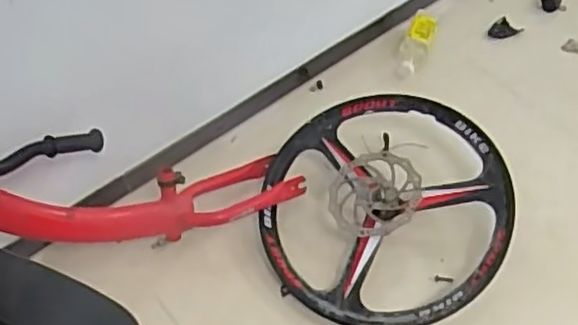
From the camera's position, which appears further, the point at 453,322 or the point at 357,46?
the point at 357,46

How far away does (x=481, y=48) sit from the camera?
148.4 centimetres

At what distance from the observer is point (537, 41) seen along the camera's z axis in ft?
4.89

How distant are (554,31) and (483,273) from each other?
2.297ft

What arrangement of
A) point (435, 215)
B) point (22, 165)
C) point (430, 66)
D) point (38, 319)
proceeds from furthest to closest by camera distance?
1. point (430, 66)
2. point (435, 215)
3. point (22, 165)
4. point (38, 319)

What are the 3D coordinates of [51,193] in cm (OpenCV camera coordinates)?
(-37.0, 4.9, 108.3)

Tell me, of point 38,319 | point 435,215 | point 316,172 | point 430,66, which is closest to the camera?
point 38,319

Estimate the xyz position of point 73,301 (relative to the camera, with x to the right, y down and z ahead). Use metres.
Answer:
(-0.128, 0.083, 0.410)

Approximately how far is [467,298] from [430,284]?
95 millimetres

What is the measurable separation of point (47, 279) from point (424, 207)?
0.82m

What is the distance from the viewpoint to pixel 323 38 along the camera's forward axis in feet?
4.54

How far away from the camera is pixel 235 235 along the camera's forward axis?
121.2cm

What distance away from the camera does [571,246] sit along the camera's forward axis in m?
1.19

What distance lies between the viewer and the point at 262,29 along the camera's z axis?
137.5cm

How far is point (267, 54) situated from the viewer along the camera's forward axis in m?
1.41

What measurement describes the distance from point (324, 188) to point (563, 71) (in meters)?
0.63

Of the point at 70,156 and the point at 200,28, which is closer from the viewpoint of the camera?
the point at 70,156

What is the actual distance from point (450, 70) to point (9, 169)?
885 millimetres

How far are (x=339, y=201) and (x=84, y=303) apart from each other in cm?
79.1

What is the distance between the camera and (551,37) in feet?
4.91

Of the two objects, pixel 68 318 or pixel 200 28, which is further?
pixel 200 28

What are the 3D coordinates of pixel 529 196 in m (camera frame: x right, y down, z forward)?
(0.437, 0.062, 1.237)

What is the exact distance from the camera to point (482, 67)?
1.47 m
